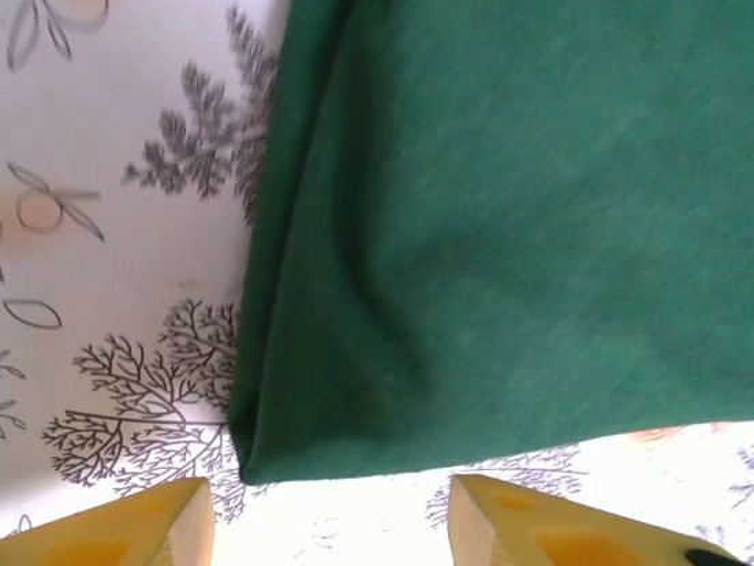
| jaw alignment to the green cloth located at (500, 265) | Right 37 mm; up 29 mm |
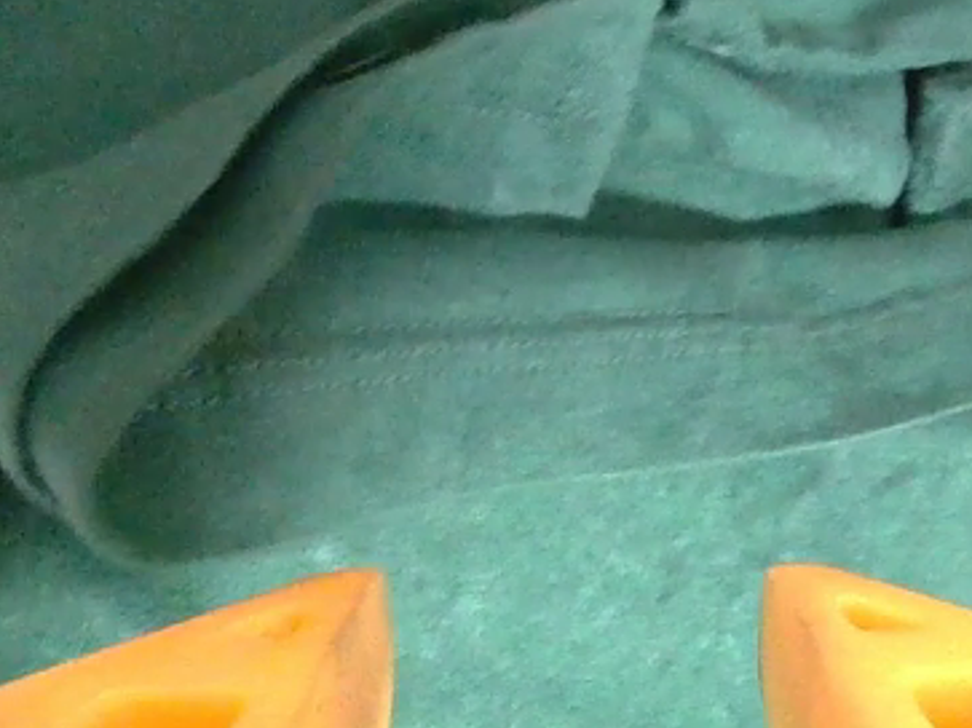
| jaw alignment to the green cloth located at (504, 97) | Left 9 mm; up 29 mm |
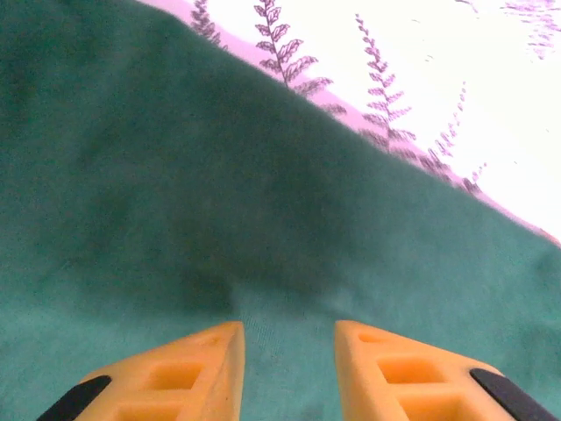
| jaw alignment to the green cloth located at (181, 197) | Left 32 mm; up 32 mm |
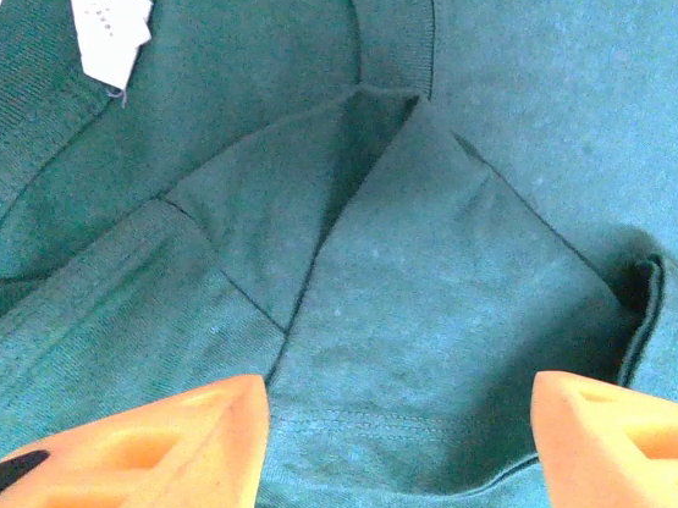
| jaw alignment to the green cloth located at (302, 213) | Left 29 mm; up 10 mm |
